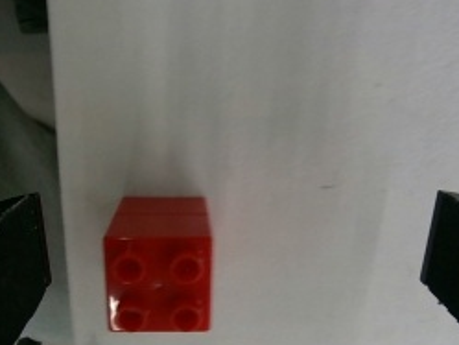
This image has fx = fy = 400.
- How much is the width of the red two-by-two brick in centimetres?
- About 3.0 cm
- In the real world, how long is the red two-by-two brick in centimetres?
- About 4.5 cm
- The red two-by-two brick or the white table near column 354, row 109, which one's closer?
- The red two-by-two brick
